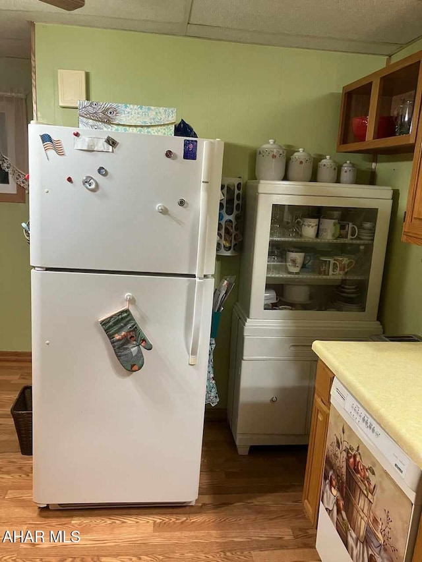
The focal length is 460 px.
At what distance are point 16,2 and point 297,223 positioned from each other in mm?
1683

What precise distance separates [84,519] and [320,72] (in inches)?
99.6

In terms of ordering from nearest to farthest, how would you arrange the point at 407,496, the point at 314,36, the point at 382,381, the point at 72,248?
the point at 407,496
the point at 382,381
the point at 72,248
the point at 314,36

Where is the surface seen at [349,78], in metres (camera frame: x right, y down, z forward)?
(0.76, -1.12, 2.53)

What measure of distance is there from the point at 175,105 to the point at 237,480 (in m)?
2.00

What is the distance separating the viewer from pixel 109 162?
1.75 metres

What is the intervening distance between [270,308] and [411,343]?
82cm

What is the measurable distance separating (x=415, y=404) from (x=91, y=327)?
1.22 m

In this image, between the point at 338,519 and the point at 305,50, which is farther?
the point at 305,50

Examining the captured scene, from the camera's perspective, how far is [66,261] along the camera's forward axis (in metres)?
1.82

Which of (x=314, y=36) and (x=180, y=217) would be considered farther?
(x=314, y=36)

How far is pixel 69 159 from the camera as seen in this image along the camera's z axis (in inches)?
68.1

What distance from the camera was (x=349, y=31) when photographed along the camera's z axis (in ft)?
7.16

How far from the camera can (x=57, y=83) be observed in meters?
2.38

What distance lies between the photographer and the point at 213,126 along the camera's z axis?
99.5 inches

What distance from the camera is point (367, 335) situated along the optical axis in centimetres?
250

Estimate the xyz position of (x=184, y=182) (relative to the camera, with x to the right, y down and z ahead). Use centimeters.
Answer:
(-10, -38, 180)

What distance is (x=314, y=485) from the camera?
187 centimetres

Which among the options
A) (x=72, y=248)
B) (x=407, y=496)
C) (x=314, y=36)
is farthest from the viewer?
(x=314, y=36)

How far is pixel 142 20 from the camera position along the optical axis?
7.17 ft

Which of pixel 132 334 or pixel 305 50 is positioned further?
pixel 305 50

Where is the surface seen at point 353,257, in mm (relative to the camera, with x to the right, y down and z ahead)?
(792, -132, 2553)

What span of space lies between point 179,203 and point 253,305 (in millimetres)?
826
